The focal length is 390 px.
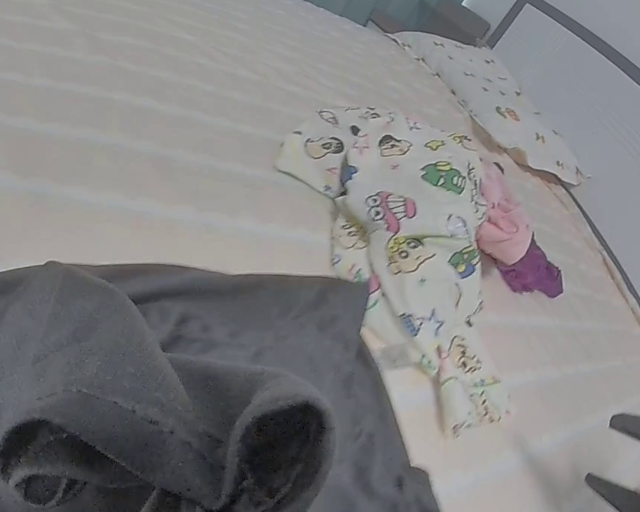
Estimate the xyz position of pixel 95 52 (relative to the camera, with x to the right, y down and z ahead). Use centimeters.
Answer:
(-25.3, -25.0, 38.1)

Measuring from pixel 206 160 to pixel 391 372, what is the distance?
0.253 meters

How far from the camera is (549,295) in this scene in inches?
24.07

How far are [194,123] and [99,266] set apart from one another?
0.733ft

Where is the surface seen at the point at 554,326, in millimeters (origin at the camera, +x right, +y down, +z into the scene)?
(359, 100, 565)

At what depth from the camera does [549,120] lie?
122.1cm

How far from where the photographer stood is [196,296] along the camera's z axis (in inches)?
9.42

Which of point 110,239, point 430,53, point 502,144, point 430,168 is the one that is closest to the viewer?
point 110,239

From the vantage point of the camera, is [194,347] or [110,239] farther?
[110,239]

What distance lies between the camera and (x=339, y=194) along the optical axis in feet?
1.403

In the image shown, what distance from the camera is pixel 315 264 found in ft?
1.142

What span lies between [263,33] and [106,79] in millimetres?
447

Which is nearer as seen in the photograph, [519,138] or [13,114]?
[13,114]

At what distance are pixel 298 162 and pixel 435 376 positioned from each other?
255mm

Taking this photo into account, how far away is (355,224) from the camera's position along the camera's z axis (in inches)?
15.05

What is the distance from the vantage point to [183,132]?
14.46 inches

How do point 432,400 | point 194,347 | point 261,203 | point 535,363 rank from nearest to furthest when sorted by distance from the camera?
point 194,347
point 432,400
point 261,203
point 535,363

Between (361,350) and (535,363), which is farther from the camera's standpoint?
(535,363)

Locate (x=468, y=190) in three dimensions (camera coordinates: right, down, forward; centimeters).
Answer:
(15.4, -6.7, 40.3)

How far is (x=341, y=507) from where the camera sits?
0.196 meters

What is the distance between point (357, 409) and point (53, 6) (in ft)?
2.048

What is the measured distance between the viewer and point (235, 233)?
317 millimetres

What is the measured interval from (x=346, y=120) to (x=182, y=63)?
22.8cm
